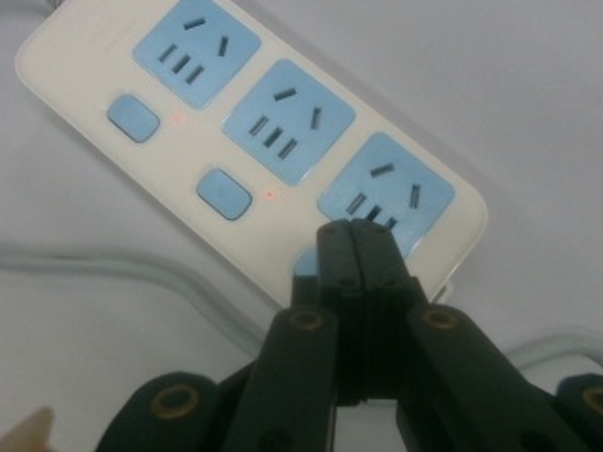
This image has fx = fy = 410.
Where along the depth axis is point (285, 121), counting from the camera? Use a full sentence.
The range from the camera to point (285, 121) is 14.0 cm.

Which of the strip located at (198, 123) and point (536, 185) is the camera farther from? Use a full sentence.
Between the strip located at (198, 123) and point (536, 185), the object deeper in the scene is point (536, 185).

How far away from the viewer does point (355, 162) sit? Use a full sentence.
The distance from the camera to point (355, 162) is 13.7 cm.

Between point (193, 72) and point (404, 275), which is at greater depth? Use a full sentence.
Ranking point (193, 72) and point (404, 275) by depth, the farther comes out as point (193, 72).

I'm trying to tell which is farther from the camera, point (223, 240) or point (449, 347). Use a full sentence.
Of point (223, 240) and point (449, 347), the more remote from the camera is point (223, 240).

what is distance between point (536, 185) and the strip located at (198, 123)
Use a full sentence.
The distance from point (536, 185) to the strip located at (198, 123) is 13.5 cm.

